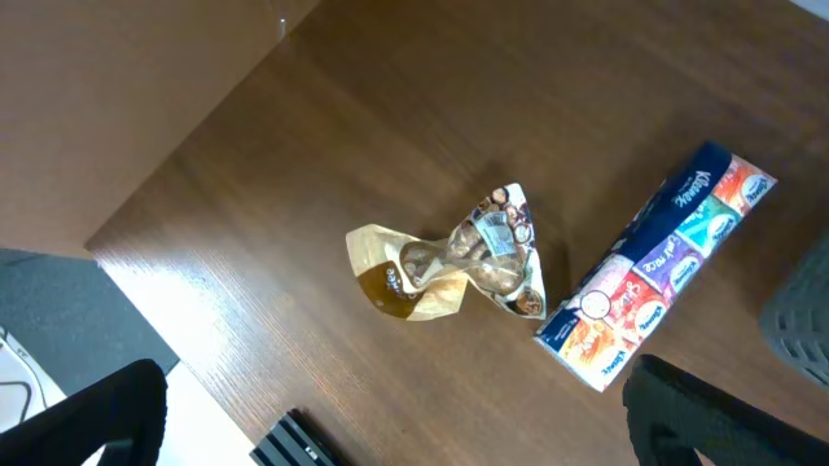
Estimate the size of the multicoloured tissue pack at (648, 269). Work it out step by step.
True size ≈ 26.6 cm
Edge pixels: (566, 366), (741, 160)
Apparent size = sqrt((741 - 566)^2 + (366 - 160)^2) = 270 px
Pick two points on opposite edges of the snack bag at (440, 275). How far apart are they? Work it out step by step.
True size ≈ 18.1 cm
Edge pixels: (368, 296), (535, 248)
Apparent size = sqrt((535 - 368)^2 + (296 - 248)^2) = 174 px
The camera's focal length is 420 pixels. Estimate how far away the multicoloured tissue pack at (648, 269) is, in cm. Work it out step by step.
Distance = focal length * true size / apparent size = 420 * 26.6 / 270 = 41.4 cm
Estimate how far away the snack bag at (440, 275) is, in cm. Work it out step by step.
Distance = focal length * true size / apparent size = 420 * 18.1 / 174 = 43.7 cm
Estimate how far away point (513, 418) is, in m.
0.444
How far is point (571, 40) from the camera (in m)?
0.527
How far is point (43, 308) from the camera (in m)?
1.410
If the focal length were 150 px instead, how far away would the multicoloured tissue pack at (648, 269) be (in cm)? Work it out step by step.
Distance = focal length * true size / apparent size = 150 * 26.6 / 270 = 14.8 cm
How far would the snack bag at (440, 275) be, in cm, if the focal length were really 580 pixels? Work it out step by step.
Distance = focal length * true size / apparent size = 580 * 18.1 / 174 = 60.3 cm
